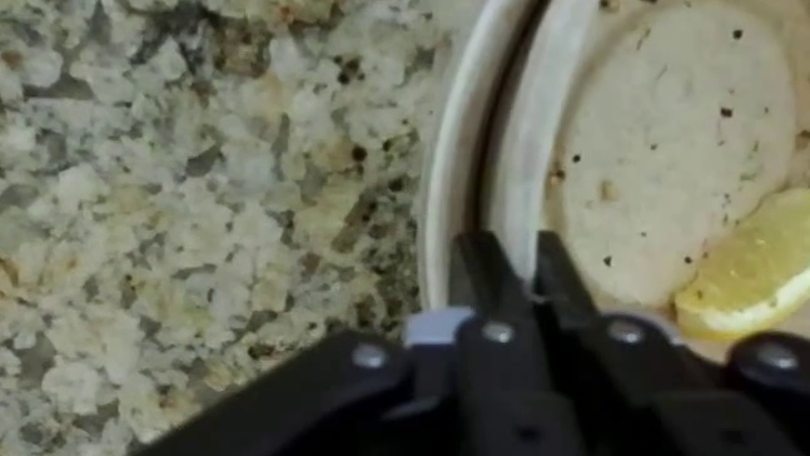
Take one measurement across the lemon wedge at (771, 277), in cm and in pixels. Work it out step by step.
True size ≈ 2.9 cm
Opposite edges: (730, 230), (798, 307)
Size in the image = √((798 - 730)² + (307 - 230)²) = 103 px
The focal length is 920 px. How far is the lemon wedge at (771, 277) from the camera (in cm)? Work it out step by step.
Distance = focal length · true size / size in the image = 920 · 2.9 / 103 = 25.9 cm
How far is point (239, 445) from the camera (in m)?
0.102
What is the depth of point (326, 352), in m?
0.121
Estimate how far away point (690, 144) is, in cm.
25.7
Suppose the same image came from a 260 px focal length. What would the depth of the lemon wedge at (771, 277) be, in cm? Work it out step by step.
Distance = focal length · true size / size in the image = 260 · 2.9 / 103 = 7.3 cm
